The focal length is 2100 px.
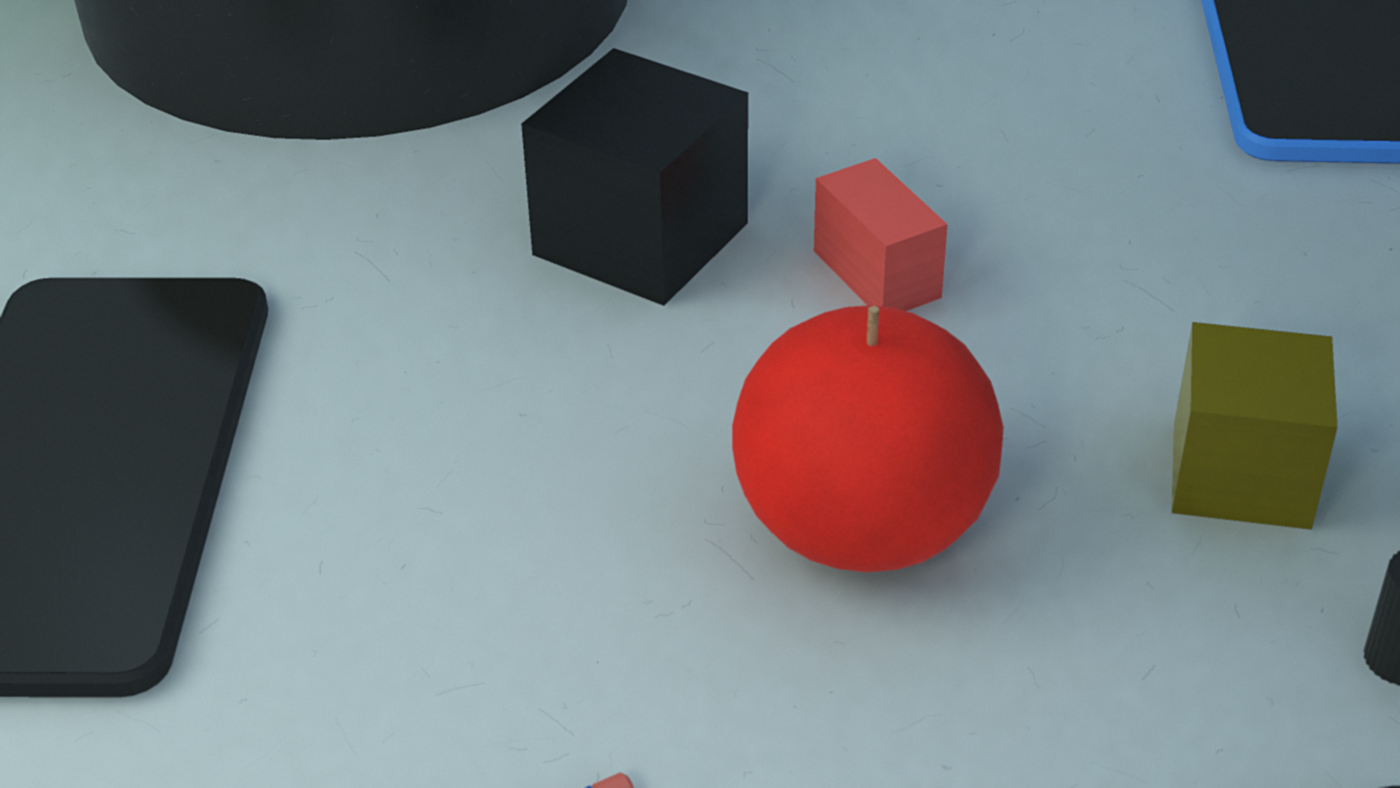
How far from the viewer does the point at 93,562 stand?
0.522m

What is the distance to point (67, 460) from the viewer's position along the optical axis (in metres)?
0.551

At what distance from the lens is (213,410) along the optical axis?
1.853 ft

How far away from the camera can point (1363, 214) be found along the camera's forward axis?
25.11 inches

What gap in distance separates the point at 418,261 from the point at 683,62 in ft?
0.440

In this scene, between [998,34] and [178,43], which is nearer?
[178,43]

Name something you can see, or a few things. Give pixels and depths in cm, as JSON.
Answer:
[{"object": "phone", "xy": [112, 470], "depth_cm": 54.8}]

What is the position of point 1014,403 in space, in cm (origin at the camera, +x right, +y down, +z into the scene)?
(8.6, 0.3, 57.5)

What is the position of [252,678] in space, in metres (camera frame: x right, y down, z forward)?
(-0.107, 0.068, 0.504)

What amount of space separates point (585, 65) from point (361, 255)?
122mm

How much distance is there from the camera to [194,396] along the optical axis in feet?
1.868

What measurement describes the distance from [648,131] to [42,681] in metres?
0.223

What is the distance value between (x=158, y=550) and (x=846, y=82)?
0.950 ft

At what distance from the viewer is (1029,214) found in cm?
64.0

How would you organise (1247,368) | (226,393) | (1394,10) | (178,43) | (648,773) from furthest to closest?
(1394,10) → (178,43) → (226,393) → (1247,368) → (648,773)

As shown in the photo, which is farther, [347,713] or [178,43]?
[178,43]

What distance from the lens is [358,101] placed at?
2.189 feet

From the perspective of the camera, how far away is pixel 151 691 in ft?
1.644
